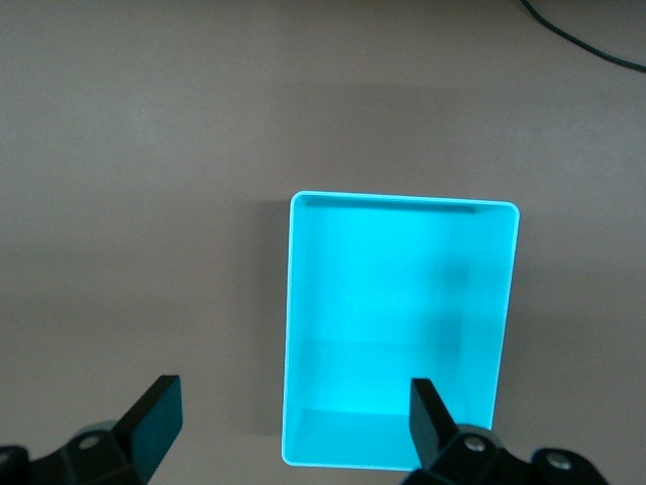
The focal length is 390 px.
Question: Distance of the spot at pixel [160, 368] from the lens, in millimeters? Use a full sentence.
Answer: The spot at pixel [160, 368] is at a depth of 543 millimeters.

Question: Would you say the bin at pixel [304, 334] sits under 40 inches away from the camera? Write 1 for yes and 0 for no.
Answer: 1

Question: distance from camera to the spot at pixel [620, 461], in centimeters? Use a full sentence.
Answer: The distance from the camera to the spot at pixel [620, 461] is 55.5 centimeters.

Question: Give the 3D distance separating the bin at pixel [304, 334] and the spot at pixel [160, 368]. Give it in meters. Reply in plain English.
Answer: Straight-line distance, the bin at pixel [304, 334] to the spot at pixel [160, 368]: 0.208 meters.

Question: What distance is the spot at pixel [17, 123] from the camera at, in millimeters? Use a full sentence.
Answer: The spot at pixel [17, 123] sits 493 millimeters from the camera.

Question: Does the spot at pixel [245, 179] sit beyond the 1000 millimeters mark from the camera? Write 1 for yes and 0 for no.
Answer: 0

